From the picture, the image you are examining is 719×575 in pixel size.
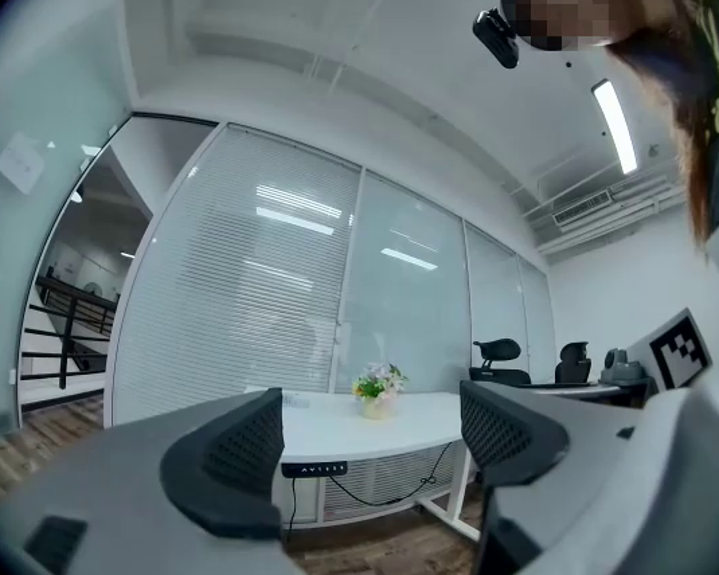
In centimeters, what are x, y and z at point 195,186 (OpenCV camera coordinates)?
(-95.5, -57.8, 92.5)

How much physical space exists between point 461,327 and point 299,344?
117.9 cm

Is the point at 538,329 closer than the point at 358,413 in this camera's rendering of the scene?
No

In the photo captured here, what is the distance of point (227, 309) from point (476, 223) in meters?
2.221

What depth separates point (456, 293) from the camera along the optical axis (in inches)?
59.12

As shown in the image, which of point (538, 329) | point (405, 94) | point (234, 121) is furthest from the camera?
point (538, 329)

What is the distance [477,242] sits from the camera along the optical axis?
181.0 centimetres

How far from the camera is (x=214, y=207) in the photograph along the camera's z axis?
956mm

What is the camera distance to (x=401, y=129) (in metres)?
1.775

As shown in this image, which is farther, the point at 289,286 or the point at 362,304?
the point at 362,304

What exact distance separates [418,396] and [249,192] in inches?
60.75

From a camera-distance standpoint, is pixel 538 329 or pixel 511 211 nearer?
pixel 538 329

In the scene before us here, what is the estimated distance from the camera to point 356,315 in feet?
3.723

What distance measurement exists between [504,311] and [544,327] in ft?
3.799

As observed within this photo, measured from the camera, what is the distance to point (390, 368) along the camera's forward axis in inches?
28.69

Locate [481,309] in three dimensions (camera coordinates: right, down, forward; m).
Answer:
(1.057, 0.198, 1.582)

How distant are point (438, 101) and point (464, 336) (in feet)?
7.410

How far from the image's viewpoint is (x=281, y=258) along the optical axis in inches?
41.42

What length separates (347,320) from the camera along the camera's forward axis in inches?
43.53

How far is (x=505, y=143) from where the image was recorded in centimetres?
168.4

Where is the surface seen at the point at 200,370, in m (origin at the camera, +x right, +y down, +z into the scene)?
(-0.725, 0.378, 0.767)

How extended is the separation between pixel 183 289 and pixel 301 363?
0.683 metres

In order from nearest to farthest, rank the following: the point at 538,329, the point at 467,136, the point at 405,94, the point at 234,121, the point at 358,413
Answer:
the point at 358,413 → the point at 234,121 → the point at 405,94 → the point at 467,136 → the point at 538,329
